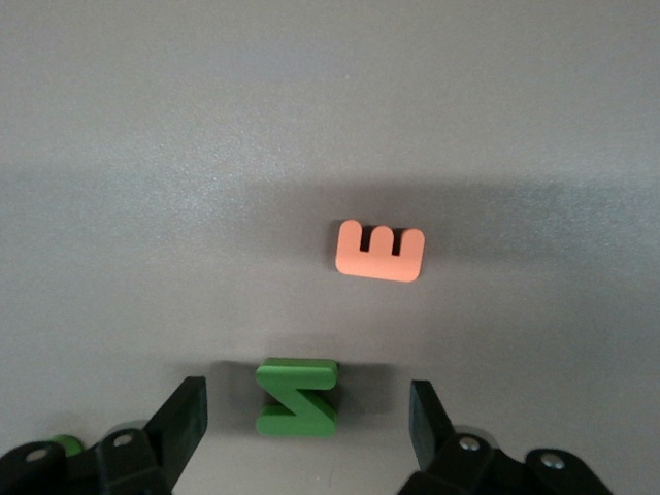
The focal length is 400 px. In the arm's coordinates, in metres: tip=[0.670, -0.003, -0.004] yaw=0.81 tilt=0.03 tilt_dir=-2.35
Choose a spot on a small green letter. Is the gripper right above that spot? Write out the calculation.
Small green letter: at (303, 415)
Where the gripper would land: (308, 402)
Error right in the image ≈ -0.001 m
Error up in the image ≈ -0.001 m
Image right, in the arm's axes = (cos(yaw), sin(yaw)) = (cos(0.81), sin(0.81)) = (0.689, 0.724)
Image up, in the arm's axes = (-sin(yaw), cos(yaw)) = (-0.724, 0.689)
Move = error right × image right + error up × image up = -0.001 × (0.689, 0.724) + (-0.001) × (-0.724, 0.689) = (0.000, -0.001) m
Target = tip + move = (0.670, -0.003) + (0.000, -0.001) = (0.670, -0.004) m
Distance to move = √(0.000² + (-0.001)²) = 0.001 m
Lined up (within 0.02 m)? 0.001 < 0.02, so yes
